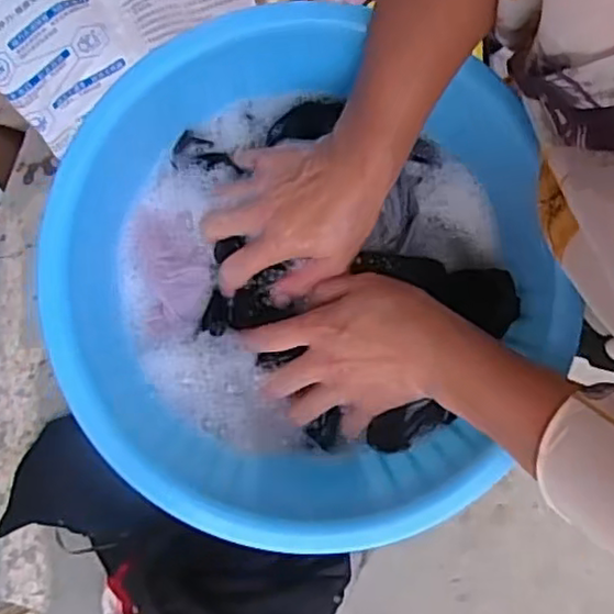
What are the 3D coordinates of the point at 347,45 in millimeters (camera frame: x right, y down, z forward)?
(29, -189, 481)

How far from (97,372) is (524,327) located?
30.0 cm

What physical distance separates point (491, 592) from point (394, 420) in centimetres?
109.8

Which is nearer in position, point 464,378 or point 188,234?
point 464,378

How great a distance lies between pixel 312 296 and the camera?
0.531 m

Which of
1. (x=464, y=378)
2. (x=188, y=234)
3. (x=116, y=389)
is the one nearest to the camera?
(x=464, y=378)

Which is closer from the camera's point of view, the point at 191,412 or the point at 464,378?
the point at 464,378

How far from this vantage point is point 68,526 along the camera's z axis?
101.1cm

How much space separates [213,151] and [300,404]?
0.209 m

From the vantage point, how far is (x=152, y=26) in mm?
822

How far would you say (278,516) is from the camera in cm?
46.7

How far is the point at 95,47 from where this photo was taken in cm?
81.9

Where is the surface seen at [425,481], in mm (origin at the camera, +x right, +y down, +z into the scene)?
(79, 113, 487)

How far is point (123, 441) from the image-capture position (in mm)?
474

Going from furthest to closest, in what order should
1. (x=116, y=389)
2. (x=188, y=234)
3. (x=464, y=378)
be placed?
(x=188, y=234) → (x=116, y=389) → (x=464, y=378)

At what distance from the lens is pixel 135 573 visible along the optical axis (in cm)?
95.9

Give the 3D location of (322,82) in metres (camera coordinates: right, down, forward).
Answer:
(0.012, -0.178, 0.533)

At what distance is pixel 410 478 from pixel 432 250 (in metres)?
0.169

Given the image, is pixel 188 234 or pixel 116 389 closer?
pixel 116 389

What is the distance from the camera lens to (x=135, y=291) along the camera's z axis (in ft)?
1.760

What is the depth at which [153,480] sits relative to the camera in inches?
18.13

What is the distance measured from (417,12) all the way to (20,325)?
82.9 centimetres

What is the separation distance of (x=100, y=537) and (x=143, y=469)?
594 mm
